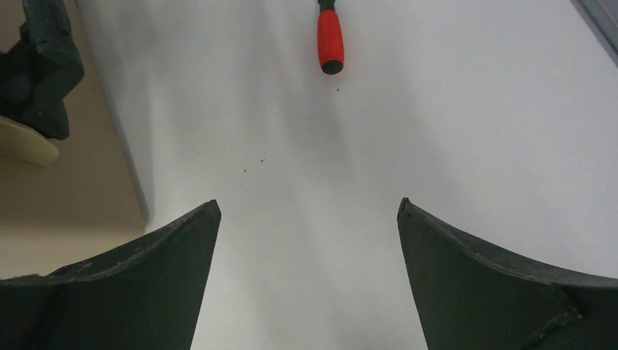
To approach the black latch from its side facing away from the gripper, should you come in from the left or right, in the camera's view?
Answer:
Left.
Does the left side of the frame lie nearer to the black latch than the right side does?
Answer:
Yes.
